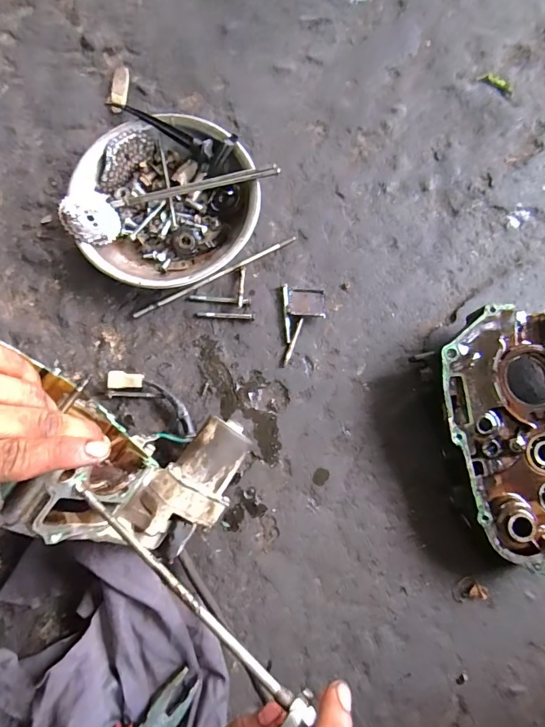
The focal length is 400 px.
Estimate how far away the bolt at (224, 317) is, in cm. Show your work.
Opposite edges: (194, 315), (254, 317)
True size: about 6.7 cm
Apparent size = sqrt((254 - 194)^2 + (317 - 315)^2) = 60 px
Depth = focal length * true size / apparent size = 400 * 6.7 / 60 = 44.7 cm
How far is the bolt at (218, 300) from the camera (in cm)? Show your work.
Opposite edges: (187, 298), (250, 302)
True size: about 7.2 cm
Apparent size = sqrt((250 - 187)^2 + (302 - 298)^2) = 63 px
Depth = focal length * true size / apparent size = 400 * 7.2 / 63 = 45.7 cm
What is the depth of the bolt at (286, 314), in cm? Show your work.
Opposite edges: (284, 284), (288, 344)
True size: about 6.8 cm
Apparent size = sqrt((288 - 284)^2 + (344 - 284)^2) = 60 px
Depth = focal length * true size / apparent size = 400 * 6.8 / 60 = 45.3 cm
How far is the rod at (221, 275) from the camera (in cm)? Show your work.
Opposite edges: (132, 317), (296, 238)
True size: about 20.9 cm
Apparent size = sqrt((296 - 132)^2 + (317 - 238)^2) = 182 px
Depth = focal length * true size / apparent size = 400 * 20.9 / 182 = 45.9 cm
